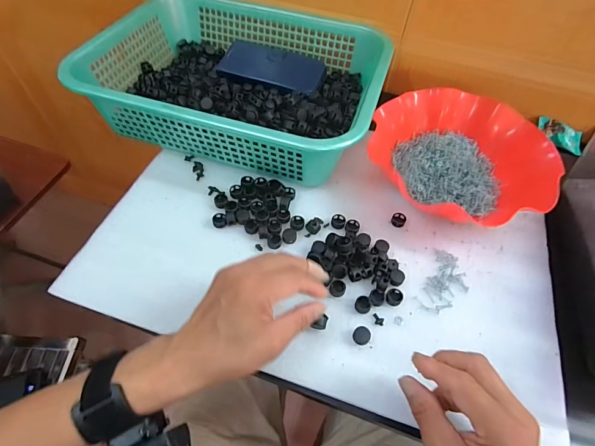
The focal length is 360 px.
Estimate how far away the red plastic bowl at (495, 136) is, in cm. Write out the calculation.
Opposite edges: (368, 140), (560, 192)
Physical size ≈ 26.1 cm
Size in the image = √((560 - 368)² + (192 - 140)²) = 199 px
Distance = focal length × physical size / size in the image = 360 × 26.1 / 199 = 47.2 cm
